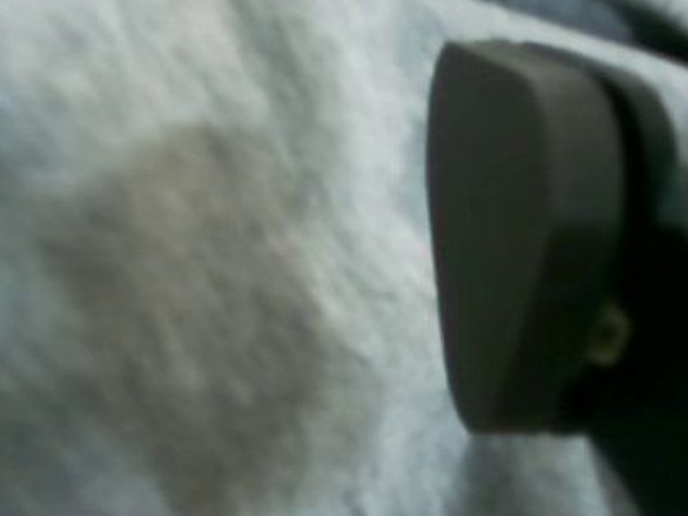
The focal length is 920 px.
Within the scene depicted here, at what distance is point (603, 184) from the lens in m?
0.08

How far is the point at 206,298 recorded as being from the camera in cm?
14.4

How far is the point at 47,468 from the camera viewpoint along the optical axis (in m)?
0.15

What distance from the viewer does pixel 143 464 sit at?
0.15 metres

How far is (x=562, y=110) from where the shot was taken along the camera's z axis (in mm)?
83

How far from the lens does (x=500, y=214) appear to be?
0.09m
